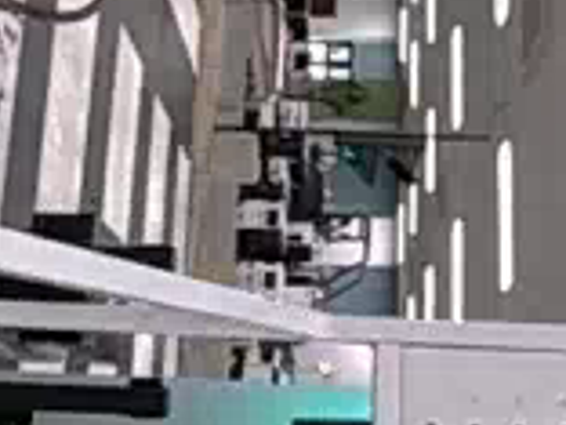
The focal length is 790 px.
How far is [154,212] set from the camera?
5493mm

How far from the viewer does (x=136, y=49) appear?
5033 millimetres

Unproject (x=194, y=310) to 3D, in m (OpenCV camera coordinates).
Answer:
(-0.044, 0.048, 0.378)

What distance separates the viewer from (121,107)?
4645mm

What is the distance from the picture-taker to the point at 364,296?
8.564 m

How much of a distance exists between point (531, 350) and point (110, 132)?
4.133 meters

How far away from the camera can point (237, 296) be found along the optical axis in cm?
40.2

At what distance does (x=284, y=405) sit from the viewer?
6.923ft

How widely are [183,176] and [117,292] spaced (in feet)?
20.815

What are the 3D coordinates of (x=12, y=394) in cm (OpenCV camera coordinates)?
(-36.5, 24.4, 101.6)

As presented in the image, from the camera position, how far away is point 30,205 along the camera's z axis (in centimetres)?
325.5

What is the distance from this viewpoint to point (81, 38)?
3928 mm

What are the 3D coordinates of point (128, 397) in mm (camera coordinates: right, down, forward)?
(-208, 249, 1026)

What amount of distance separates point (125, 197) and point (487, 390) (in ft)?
14.593

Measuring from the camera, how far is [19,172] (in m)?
3.136

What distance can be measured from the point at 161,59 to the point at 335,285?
3699mm
